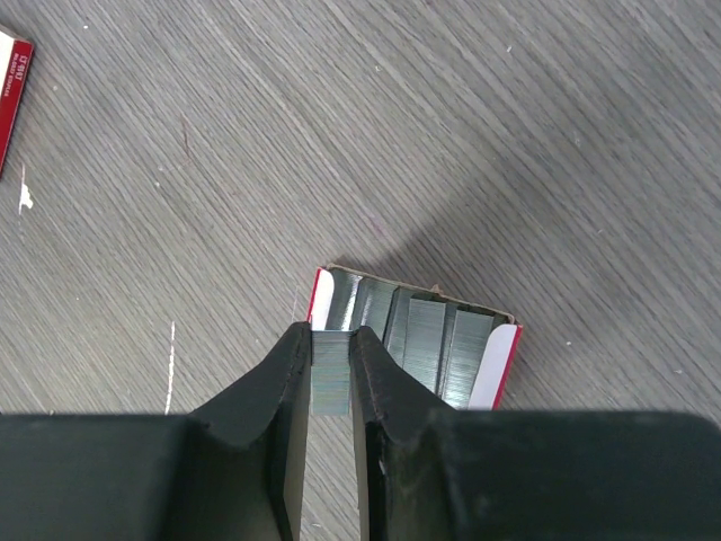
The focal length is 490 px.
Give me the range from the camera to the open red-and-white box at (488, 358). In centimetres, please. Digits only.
16.0

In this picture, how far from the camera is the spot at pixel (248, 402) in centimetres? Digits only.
8.5

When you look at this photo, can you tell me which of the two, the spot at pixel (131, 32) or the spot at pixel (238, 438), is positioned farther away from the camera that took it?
spot at pixel (131, 32)

